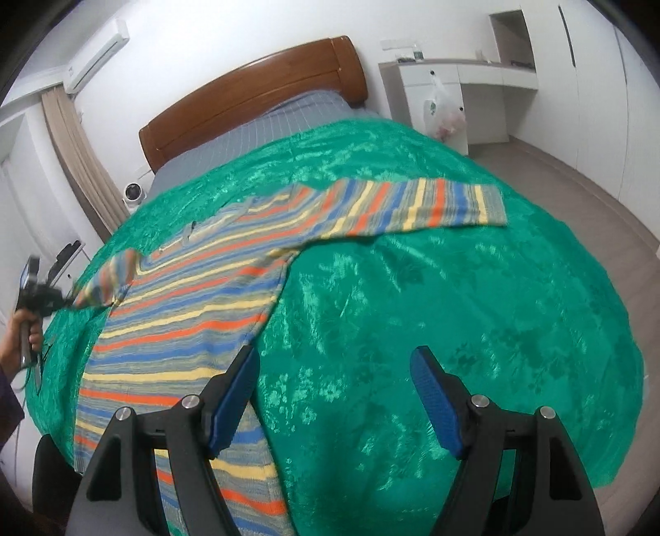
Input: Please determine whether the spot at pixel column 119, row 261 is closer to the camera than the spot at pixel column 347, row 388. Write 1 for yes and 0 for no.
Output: 0
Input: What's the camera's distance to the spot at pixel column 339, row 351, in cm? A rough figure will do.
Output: The depth is 19 centimetres.
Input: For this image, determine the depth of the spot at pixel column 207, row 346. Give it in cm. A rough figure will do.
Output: Around 22 centimetres.
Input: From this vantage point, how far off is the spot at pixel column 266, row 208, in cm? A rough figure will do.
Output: Its depth is about 42 centimetres.
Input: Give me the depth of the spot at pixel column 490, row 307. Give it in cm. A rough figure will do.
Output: The depth is 17 centimetres.
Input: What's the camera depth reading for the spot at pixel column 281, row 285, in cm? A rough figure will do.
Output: About 26 centimetres from the camera.
